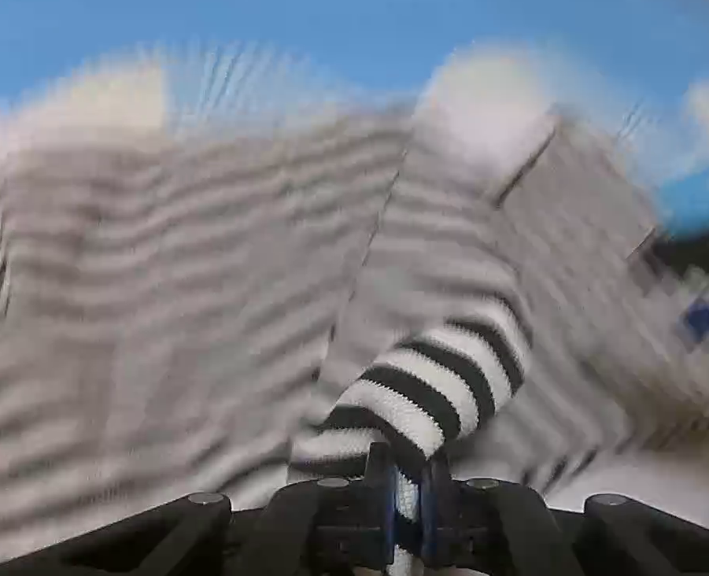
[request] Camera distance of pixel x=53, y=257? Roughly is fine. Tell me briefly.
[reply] Judging by eye, pixel x=53, y=257 is 236 mm from the camera.
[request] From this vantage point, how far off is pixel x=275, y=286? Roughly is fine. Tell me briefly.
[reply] The distance from the camera to pixel x=275, y=286 is 249 mm.
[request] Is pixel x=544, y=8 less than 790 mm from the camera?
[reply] yes
